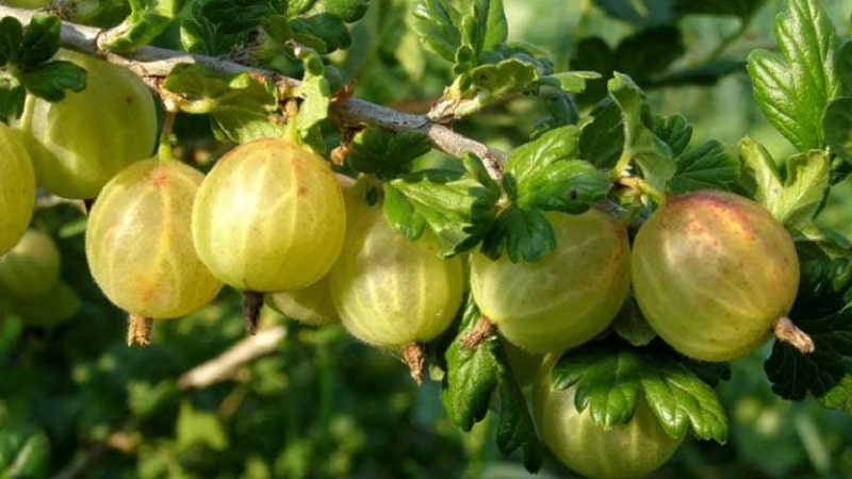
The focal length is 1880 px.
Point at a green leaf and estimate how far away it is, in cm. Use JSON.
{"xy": [645, 375], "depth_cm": 21.8}
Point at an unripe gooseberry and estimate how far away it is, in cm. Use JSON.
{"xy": [714, 274], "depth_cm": 20.6}
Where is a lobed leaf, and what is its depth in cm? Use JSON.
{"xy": [484, 386], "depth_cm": 22.8}
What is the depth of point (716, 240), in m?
0.206
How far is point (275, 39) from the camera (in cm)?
22.5
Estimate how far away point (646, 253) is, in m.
0.208
